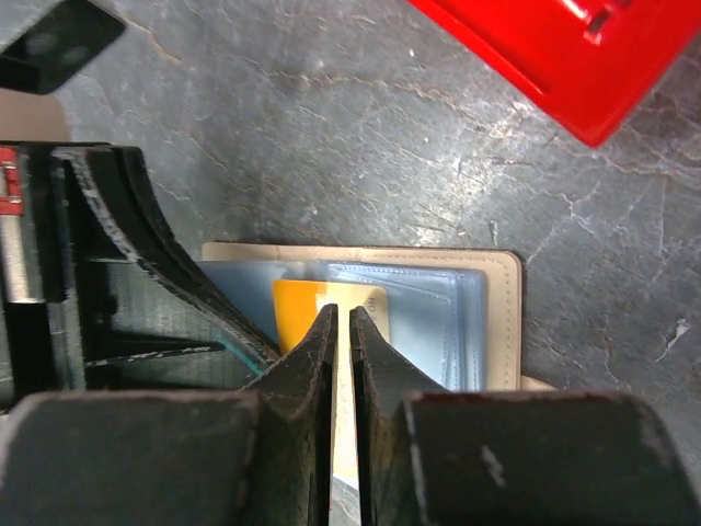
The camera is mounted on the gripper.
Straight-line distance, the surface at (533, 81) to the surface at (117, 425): 10 cm.
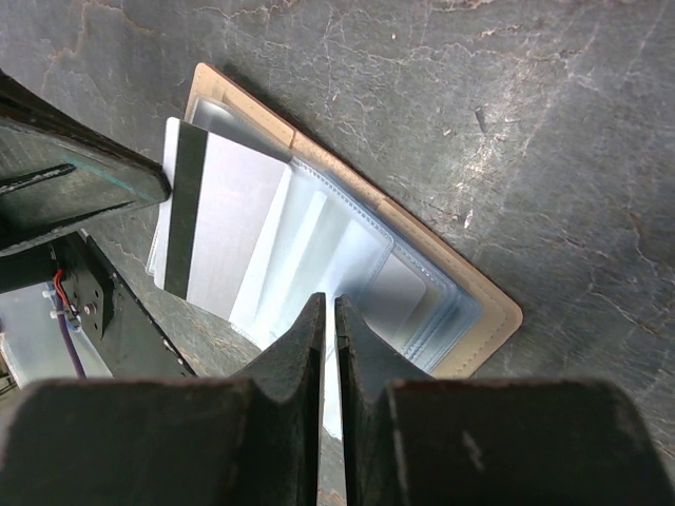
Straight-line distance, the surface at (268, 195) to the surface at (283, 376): 10 cm.
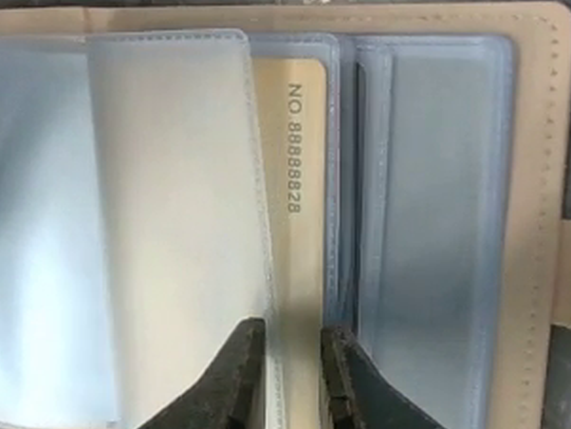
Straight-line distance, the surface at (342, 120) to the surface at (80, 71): 6 cm.
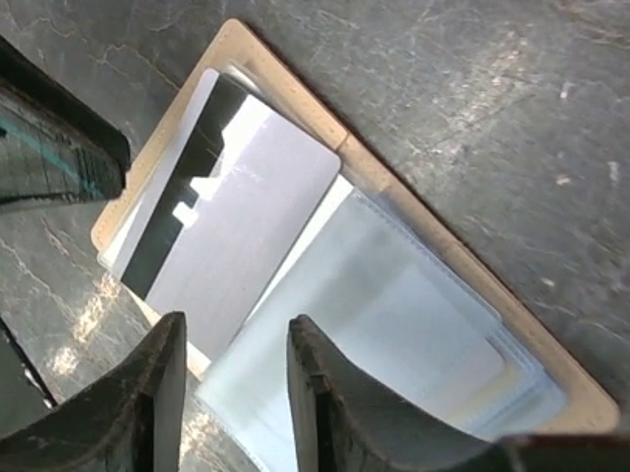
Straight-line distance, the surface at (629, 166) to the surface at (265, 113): 10 cm.
